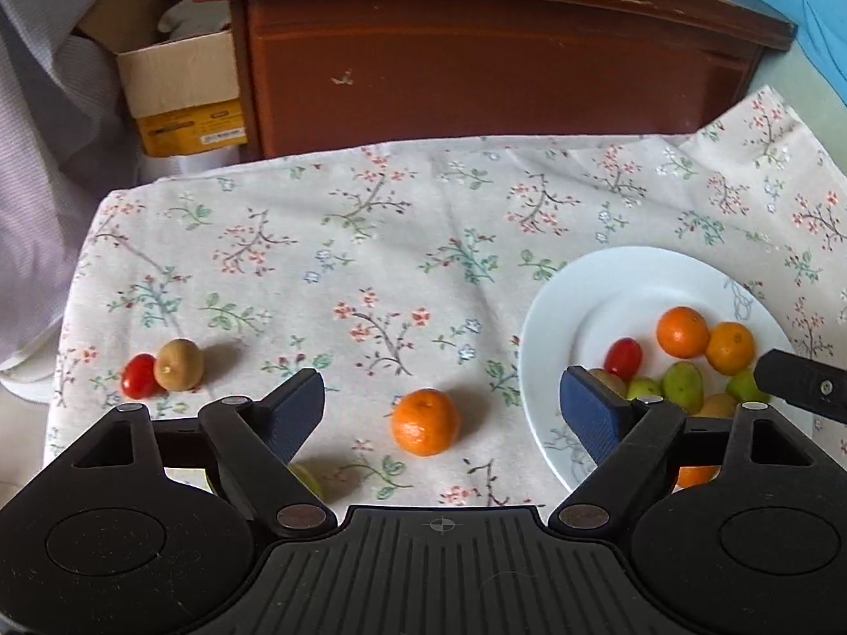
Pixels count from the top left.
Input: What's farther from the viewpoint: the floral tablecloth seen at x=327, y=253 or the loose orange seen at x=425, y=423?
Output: floral tablecloth
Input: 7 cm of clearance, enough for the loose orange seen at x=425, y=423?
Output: Yes.
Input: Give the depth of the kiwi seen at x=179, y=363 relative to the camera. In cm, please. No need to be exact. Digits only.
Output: 22
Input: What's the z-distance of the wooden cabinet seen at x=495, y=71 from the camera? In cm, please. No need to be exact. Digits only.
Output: 33
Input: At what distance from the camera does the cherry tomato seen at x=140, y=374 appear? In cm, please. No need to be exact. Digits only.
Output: 21
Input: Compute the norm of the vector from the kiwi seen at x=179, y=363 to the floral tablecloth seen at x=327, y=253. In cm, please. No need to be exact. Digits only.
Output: 12
